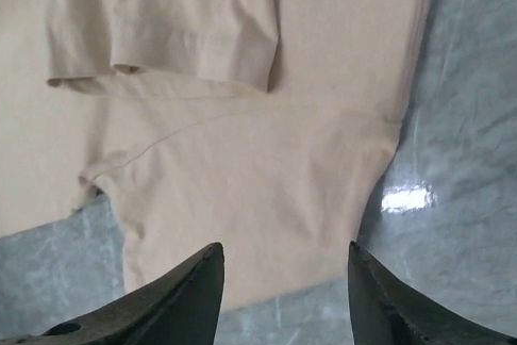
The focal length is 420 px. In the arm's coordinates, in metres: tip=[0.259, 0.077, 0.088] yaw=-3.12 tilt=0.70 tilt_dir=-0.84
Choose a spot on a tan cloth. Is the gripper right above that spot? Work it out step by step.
Tan cloth: pixel (201, 158)
Where the gripper would land: (364, 188)
Gap right in the image ≈ -0.106 m
Gap up in the image ≈ 0.003 m
Image right, in the arm's axes = (cos(yaw), sin(yaw)) = (cos(-3.12), sin(-3.12)) = (-1.000, -0.022)
Image up, in the arm's axes = (-sin(yaw), cos(yaw)) = (0.022, -1.000)
Move = gap right * image right + gap up * image up = -0.106 * (-1.000, -0.022) + 0.003 * (0.022, -1.000) = (0.106, -0.001) m
Target = tip + move = (0.259, 0.077) + (0.106, -0.001) = (0.365, 0.076) m
Length of the move = sqrt(0.106^2 + (-0.001)^2) = 0.106 m
Lined up (within 0.02 m)? 0.106 >= 0.02, so no
